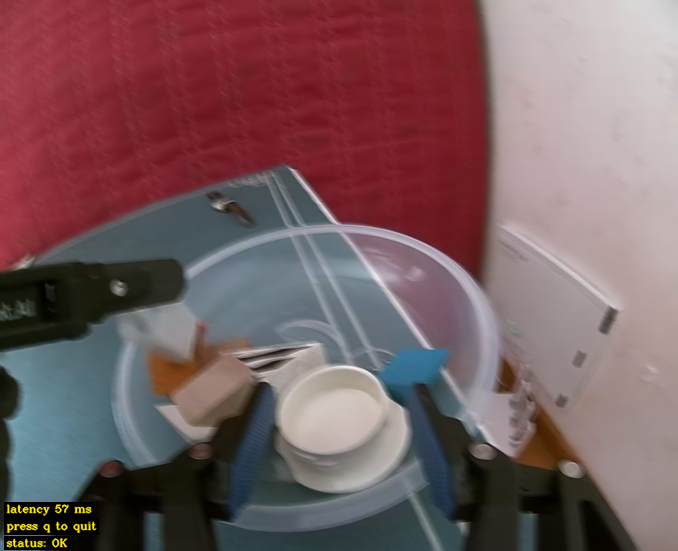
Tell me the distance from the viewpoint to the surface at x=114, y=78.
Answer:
42.2 cm
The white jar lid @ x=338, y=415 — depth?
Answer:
13.2 cm
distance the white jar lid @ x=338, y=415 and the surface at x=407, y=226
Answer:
68.0 cm
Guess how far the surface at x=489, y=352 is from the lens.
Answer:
14.1 cm
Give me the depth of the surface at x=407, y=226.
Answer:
76.5 cm
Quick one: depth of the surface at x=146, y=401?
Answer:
14.7 cm
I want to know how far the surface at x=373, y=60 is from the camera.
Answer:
55.1 cm
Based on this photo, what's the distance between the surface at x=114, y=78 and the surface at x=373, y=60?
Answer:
52.2 cm
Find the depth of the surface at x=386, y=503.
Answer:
9.1 cm
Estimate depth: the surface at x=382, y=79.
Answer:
57.7 cm
